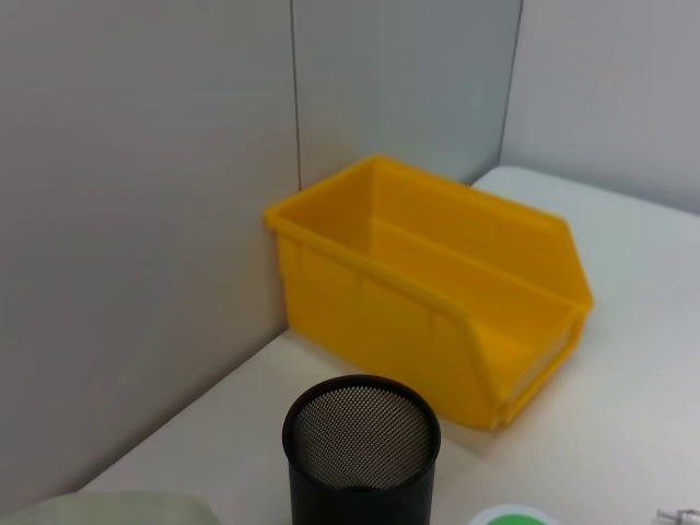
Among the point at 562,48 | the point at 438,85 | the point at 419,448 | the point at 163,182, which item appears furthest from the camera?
the point at 562,48

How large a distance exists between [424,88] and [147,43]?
33.8 centimetres

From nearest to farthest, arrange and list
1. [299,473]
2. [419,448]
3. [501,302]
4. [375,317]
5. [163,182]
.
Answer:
[299,473] → [419,448] → [163,182] → [375,317] → [501,302]

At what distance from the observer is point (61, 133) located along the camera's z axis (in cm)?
35.4

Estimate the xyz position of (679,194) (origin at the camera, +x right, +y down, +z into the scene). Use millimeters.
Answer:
(384, -82, 767)

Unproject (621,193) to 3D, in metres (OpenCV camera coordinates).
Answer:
(0.332, -0.087, 0.800)

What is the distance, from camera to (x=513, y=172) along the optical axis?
83.1cm

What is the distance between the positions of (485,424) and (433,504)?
0.064 meters

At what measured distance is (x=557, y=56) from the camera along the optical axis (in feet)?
2.555

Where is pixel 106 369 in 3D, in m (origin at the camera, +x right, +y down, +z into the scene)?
(-0.152, 0.067, 0.433)

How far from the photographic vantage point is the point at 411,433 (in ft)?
1.247

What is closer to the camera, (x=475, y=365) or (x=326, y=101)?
(x=475, y=365)

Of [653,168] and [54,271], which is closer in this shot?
[54,271]

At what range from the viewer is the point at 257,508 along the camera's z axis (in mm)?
429

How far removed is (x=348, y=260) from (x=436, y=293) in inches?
2.93

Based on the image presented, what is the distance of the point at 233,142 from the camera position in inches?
18.12

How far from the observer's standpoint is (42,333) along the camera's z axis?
38.4 cm

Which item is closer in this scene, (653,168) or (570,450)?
(570,450)

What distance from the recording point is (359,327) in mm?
503

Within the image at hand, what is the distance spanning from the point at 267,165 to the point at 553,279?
0.771 feet

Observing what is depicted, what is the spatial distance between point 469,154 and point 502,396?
0.430 meters

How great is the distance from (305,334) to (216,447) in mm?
130

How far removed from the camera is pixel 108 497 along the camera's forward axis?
1.216 feet
